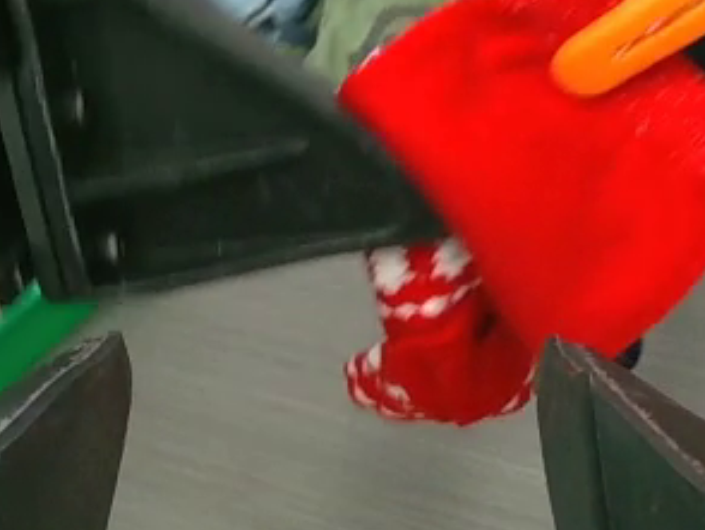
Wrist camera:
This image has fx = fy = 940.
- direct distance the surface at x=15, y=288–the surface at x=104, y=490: 5.9 cm
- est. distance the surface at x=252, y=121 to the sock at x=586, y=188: 6.9 cm
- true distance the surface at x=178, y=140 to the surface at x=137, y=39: 2.1 cm
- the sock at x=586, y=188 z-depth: 19.1 cm
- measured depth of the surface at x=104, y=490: 13.7 cm
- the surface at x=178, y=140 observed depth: 18.9 cm
